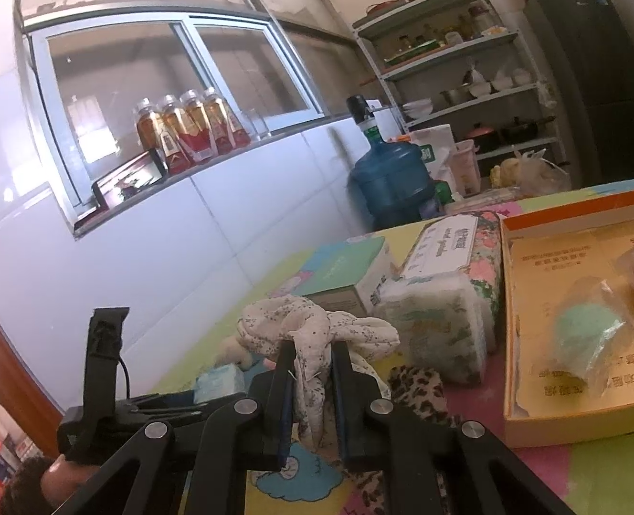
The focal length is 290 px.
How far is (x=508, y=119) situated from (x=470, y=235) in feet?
6.495

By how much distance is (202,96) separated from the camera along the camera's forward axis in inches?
22.97

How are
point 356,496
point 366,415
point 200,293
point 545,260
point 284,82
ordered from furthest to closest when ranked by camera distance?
point 284,82, point 200,293, point 545,260, point 356,496, point 366,415

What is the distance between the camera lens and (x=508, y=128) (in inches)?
56.66

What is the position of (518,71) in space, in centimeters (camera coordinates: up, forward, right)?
(112.9, 118.1, 119.6)

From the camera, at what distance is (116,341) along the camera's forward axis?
0.173 meters

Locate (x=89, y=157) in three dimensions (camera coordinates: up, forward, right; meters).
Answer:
(0.217, 0.452, -0.473)

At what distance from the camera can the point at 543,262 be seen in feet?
0.701

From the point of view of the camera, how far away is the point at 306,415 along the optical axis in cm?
9.1

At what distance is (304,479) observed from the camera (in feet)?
0.504

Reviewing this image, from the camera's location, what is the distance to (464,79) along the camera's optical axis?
1543 millimetres

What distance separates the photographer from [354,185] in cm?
104.6

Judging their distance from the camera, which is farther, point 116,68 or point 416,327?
point 116,68

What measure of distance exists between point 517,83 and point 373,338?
6.329 ft

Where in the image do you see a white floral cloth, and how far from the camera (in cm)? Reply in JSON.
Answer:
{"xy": [317, 333], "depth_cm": 11.9}

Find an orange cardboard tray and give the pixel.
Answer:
(526, 414)

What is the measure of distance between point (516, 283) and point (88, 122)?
32.03 inches

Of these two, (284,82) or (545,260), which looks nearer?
(545,260)

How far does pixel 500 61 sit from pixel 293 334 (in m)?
2.192

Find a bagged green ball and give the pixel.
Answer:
(584, 338)
